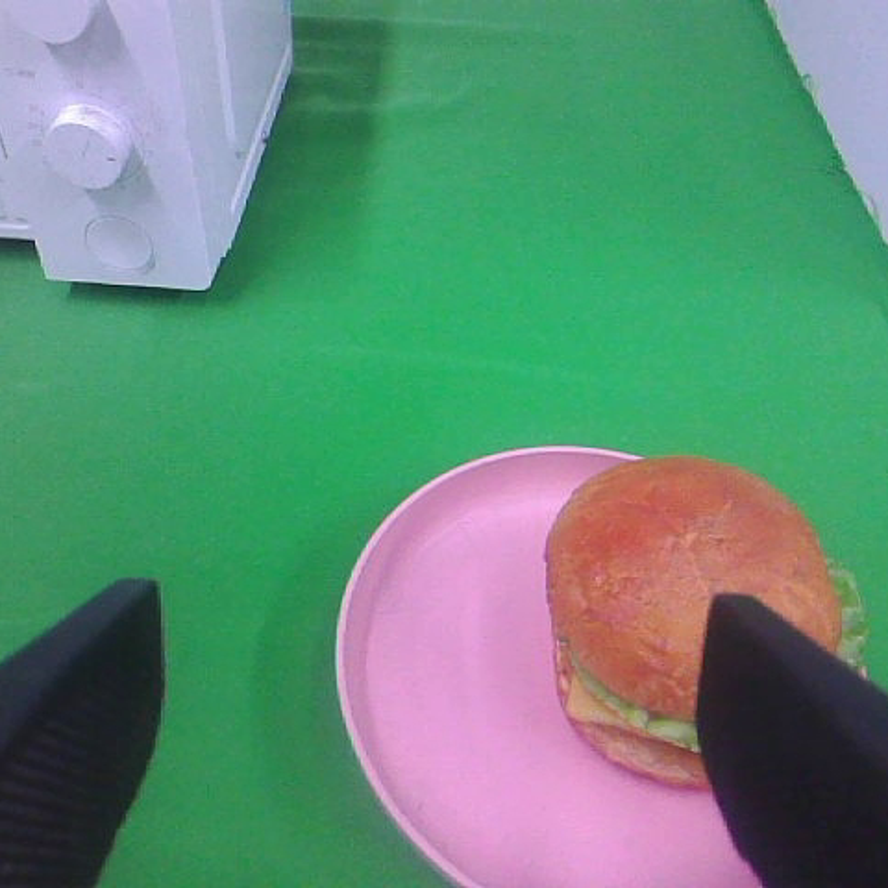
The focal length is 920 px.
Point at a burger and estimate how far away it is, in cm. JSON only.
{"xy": [687, 620], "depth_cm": 30.4}
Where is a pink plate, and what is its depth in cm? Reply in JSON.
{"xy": [443, 692], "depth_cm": 37.1}
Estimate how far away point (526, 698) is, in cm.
37.3
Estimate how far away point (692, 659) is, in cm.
29.9
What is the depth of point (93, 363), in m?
0.500
